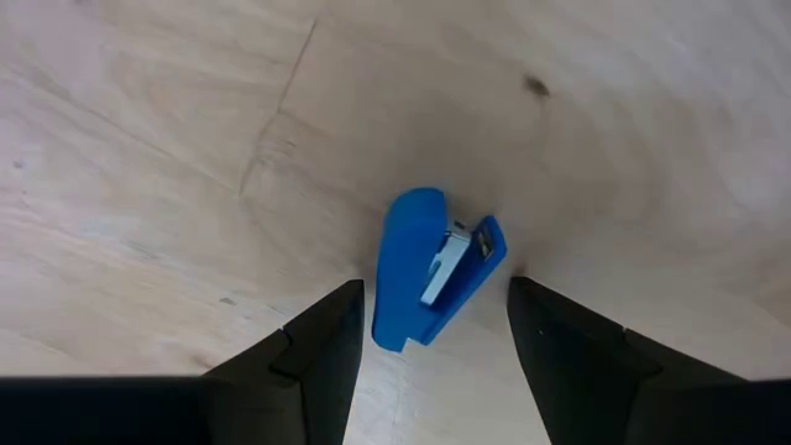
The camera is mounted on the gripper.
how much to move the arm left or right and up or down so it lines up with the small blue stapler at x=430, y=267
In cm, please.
I'd say 0.3 cm left and 1.5 cm up.
